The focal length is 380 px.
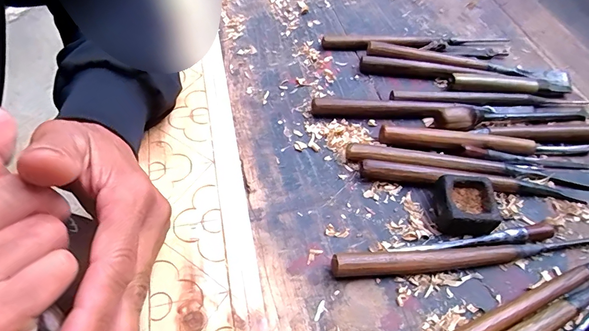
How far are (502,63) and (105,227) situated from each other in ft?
1.604

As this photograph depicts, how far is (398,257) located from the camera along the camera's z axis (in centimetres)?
30.5

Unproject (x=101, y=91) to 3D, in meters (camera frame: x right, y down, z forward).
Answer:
(-0.150, -0.058, 0.294)

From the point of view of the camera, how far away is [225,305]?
25.9 centimetres

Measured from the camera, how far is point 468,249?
0.321 meters

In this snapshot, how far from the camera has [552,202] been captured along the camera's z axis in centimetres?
36.7

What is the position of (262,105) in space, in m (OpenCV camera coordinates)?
(-0.036, -0.066, 0.415)

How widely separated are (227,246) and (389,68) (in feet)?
0.977

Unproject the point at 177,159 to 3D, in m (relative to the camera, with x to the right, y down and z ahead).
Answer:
(-0.102, -0.005, 0.329)

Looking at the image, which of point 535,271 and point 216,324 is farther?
point 535,271

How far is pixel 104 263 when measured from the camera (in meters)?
0.182

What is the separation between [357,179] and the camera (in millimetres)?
369

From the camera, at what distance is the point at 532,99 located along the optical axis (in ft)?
1.450

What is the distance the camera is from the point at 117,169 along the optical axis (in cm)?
21.9

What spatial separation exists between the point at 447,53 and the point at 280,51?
0.212 meters

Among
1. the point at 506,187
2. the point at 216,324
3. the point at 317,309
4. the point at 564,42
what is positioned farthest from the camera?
the point at 564,42

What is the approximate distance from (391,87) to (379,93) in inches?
0.62

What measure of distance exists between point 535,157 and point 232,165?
0.310m

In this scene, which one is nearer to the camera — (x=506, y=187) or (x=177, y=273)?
(x=177, y=273)

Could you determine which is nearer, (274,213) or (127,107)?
(127,107)

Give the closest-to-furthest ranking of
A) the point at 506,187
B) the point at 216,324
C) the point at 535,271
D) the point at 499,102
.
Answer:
the point at 216,324 < the point at 535,271 < the point at 506,187 < the point at 499,102

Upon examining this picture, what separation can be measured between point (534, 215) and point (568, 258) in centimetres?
4.5

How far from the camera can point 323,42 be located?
48.5cm
